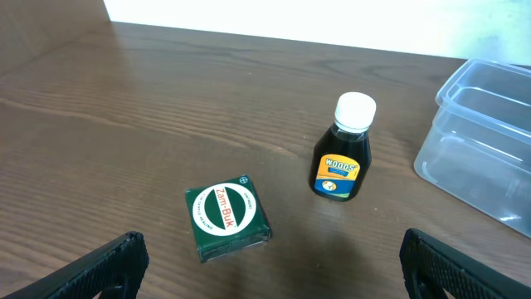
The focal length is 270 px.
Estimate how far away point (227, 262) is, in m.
0.232
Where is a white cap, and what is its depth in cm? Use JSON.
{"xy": [357, 104], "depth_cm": 21.5}
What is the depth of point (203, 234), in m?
0.224
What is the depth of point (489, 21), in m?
0.482
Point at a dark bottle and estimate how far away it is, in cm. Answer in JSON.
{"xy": [342, 150], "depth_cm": 23.6}
